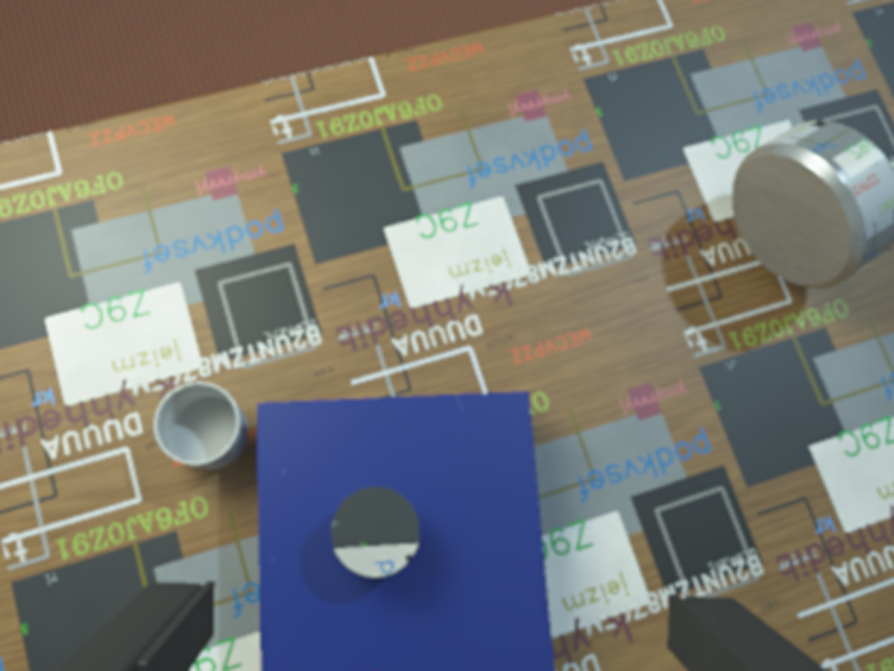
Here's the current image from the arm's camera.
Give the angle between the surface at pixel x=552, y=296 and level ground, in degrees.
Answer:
roughly 0°
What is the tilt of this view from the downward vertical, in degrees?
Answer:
roughly 17°
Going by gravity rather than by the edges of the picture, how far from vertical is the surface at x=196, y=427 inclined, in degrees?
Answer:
roughly 90°
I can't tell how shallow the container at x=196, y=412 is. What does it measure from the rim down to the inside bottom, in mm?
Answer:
roughly 30mm
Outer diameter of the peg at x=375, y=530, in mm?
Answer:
roughly 39mm
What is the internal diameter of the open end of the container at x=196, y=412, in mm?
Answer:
roughly 38mm
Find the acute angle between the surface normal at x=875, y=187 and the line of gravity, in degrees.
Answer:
roughly 15°
